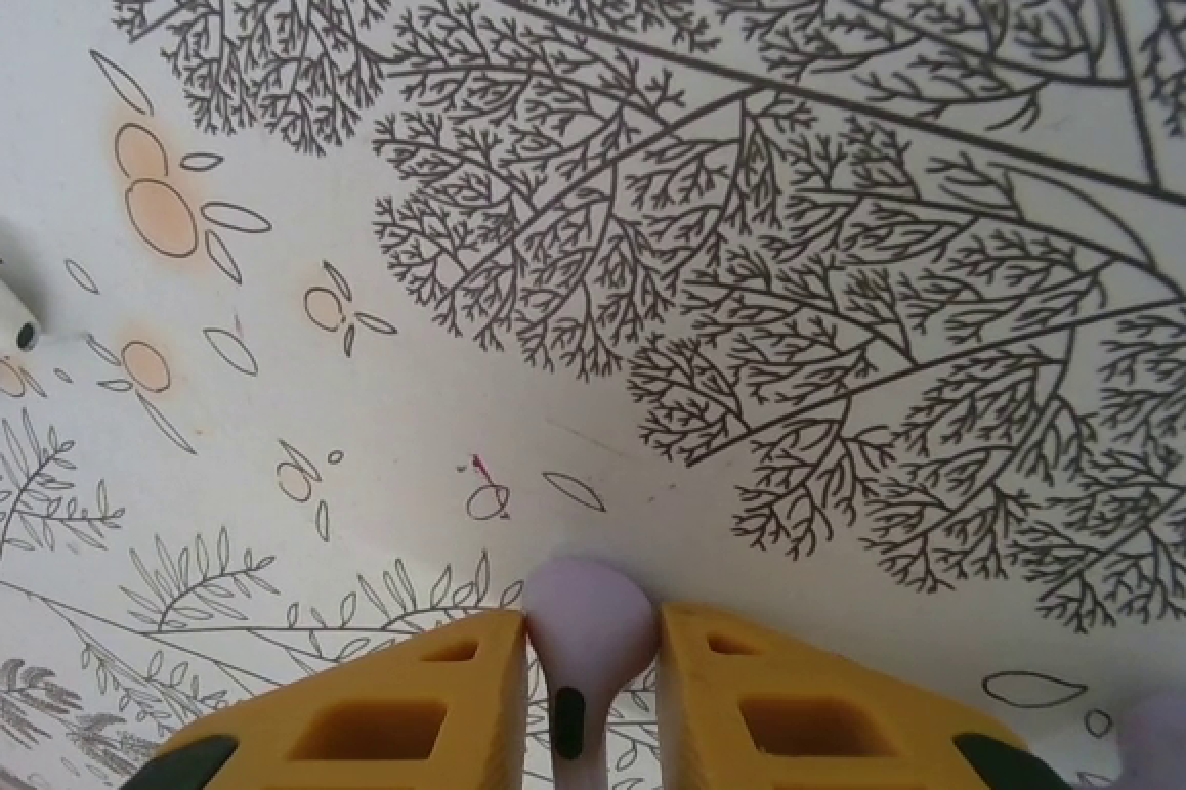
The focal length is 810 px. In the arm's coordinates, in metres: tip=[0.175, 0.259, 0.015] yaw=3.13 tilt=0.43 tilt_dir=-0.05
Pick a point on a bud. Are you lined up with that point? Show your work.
Bud: pixel (586, 627)
Spot straight below the gripper: (592, 648)
Offset right in the picture ≈ 0.000 m
Offset up in the picture ≈ 0.004 m
Picture right, in the arm's axes = (cos(yaw), sin(yaw)) = (cos(3.13), sin(3.13)) = (-1.000, 0.012)
Picture up, in the arm's axes = (-sin(yaw), cos(yaw)) = (-0.012, -1.000)
Move = offset right × picture right + offset up × picture up = 0.000 × (-1.000, 0.012) + 0.004 × (-0.012, -1.000) = (0.000, -0.004) m
New position = tip + move = (0.175, 0.259) + (0.000, -0.004) = (0.175, 0.255) m
Length of the move = √(0.000² + (-0.004)²) = 0.004 m
Lined up (within 0.02 m)? 0.004 < 0.02, so yes
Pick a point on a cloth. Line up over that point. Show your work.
Cloth: pixel (855, 174)
Spot straight below the gripper: (592, 648)
Offset right in the picture ≈ 0.021 m
Offset up in the picture ≈ 0.056 m
Picture right, in the arm's axes = (cos(yaw), sin(yaw)) = (cos(3.13), sin(3.13)) = (-1.000, 0.012)
Picture up, in the arm's axes = (-sin(yaw), cos(yaw)) = (-0.012, -1.000)
Move = offset right × picture right + offset up × picture up = 0.021 × (-1.000, 0.012) + 0.056 × (-0.012, -1.000) = (-0.022, -0.056) m
New position = tip + move = (0.175, 0.259) + (-0.022, -0.056) = (0.153, 0.203) m
Length of the move = √((-0.022)² + (-0.056)²) = 0.060 m
Lined up to begin with (within 0.02 m)? 0.060 ≥ 0.02, so no
